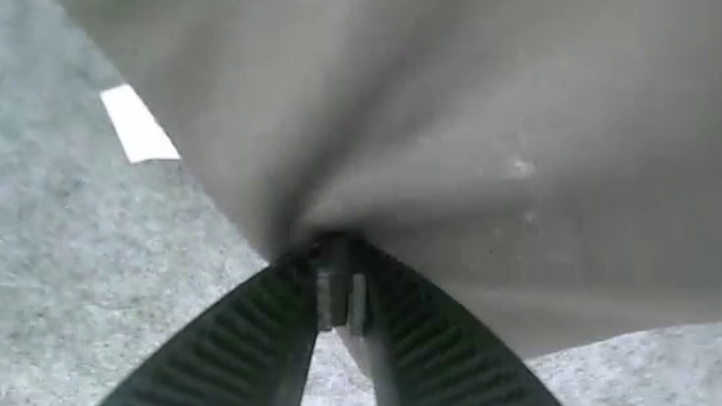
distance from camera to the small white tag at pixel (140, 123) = 12 centimetres
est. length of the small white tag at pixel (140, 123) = 2 centimetres
